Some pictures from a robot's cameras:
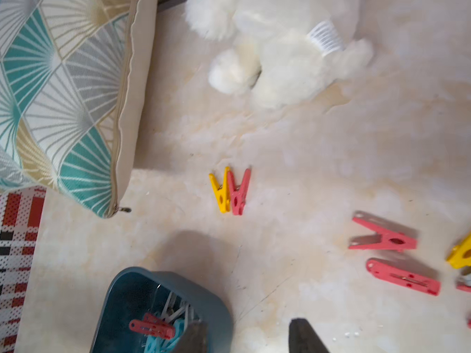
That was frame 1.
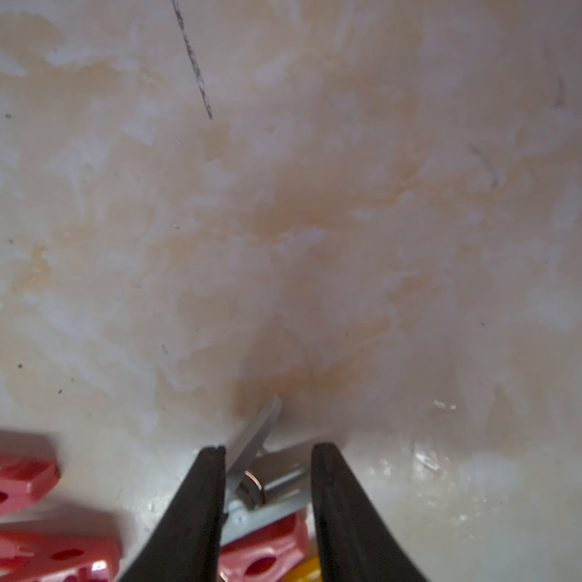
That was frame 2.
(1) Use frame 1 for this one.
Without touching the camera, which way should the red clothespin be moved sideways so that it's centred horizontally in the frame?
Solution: left
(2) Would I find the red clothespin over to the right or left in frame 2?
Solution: left
